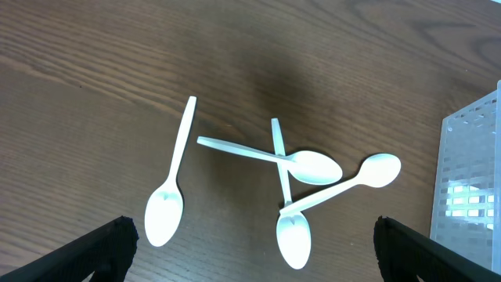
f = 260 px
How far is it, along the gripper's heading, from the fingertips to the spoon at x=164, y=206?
About 0.137 metres, forward only.
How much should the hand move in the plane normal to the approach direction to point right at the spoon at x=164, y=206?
Move 0.091 metres left and 0.105 metres down.
